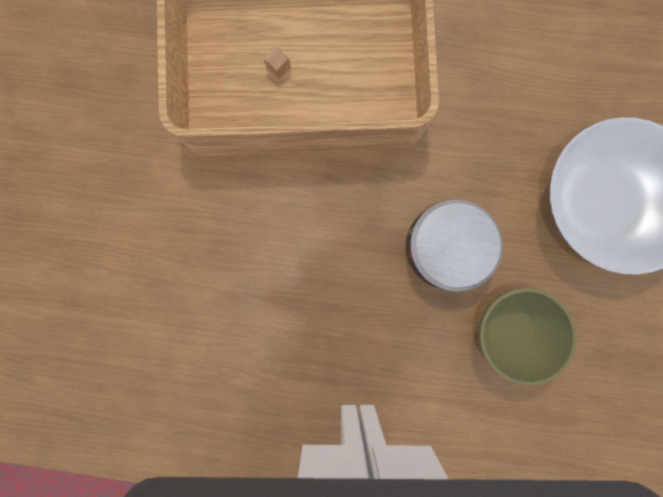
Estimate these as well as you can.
How far from the camera would you say point (410, 414) is?
Around 36.8 centimeters.

I want to know how far the bowl @ (527, 336) is from the can @ (454, 246).
Around 12.2 centimeters.

i need the depth for the cube @ (277, 63)
Around 36.6 centimeters.

